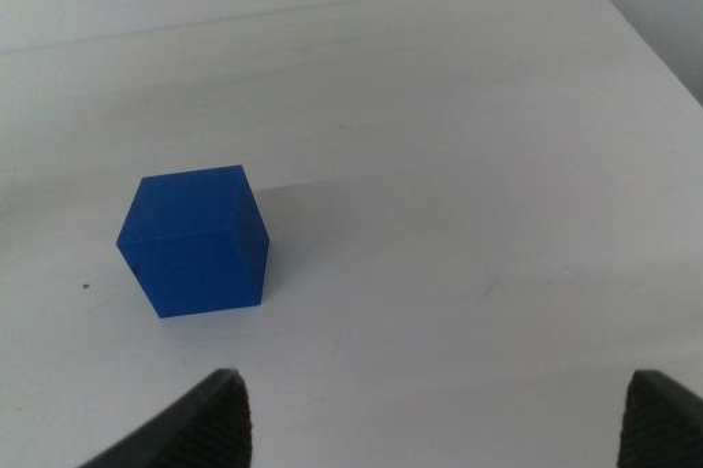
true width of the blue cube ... 7.3 centimetres
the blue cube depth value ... 27.5 centimetres
